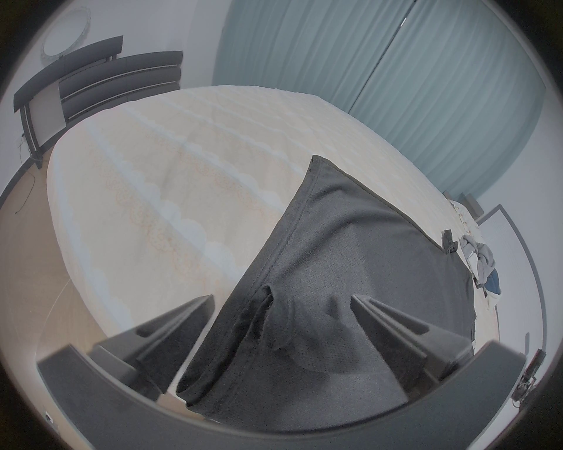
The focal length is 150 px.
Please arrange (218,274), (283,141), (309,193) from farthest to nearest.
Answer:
(283,141) → (309,193) → (218,274)

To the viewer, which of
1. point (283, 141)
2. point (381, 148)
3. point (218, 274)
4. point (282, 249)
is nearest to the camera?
point (218, 274)

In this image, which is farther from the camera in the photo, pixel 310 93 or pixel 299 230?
pixel 310 93

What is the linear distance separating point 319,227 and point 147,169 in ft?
0.609

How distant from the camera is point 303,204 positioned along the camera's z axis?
162 millimetres

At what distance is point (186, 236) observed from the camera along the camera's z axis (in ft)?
0.334

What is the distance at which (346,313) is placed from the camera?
110mm

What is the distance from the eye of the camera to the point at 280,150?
0.703 ft

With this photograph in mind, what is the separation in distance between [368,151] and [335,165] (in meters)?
0.287

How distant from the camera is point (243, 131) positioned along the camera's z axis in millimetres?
216

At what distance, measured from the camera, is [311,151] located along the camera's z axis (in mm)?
248

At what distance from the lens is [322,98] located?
1.147m

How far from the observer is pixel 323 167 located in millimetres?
213

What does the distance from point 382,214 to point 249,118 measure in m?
0.295

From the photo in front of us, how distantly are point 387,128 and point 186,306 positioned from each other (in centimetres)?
168.0

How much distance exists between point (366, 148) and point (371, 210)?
0.335 m

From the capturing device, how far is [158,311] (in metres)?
0.071

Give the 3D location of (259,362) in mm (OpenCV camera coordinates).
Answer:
(-13, 81, 71)

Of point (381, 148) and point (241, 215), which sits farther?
point (381, 148)

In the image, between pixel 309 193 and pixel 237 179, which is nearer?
pixel 237 179

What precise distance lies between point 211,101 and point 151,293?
38.2cm

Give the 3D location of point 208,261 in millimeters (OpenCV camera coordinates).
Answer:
(-51, 25, 99)

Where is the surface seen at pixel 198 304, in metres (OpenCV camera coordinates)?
(-0.045, 0.043, 0.071)
